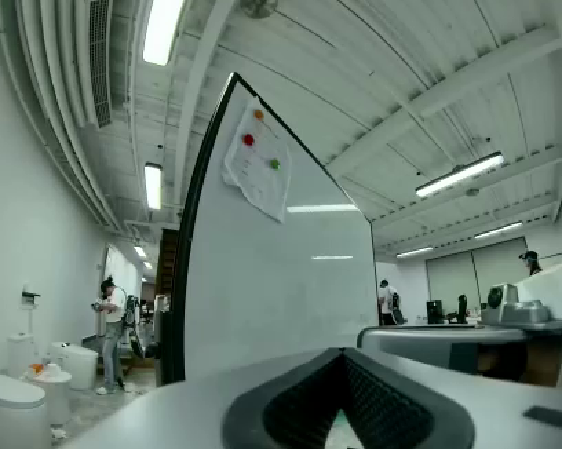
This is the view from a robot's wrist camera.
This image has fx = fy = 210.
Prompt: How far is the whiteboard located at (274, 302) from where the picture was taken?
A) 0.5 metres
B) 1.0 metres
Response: A)

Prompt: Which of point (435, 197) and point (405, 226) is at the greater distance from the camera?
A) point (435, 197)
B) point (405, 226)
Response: B)

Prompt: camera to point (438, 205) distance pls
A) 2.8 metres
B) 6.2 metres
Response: A)

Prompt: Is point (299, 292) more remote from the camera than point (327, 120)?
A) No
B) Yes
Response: A)

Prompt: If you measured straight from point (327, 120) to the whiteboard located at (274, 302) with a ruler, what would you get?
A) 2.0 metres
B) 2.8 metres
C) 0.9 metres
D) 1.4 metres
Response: A)

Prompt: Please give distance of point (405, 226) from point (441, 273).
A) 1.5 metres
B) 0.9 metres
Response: A)

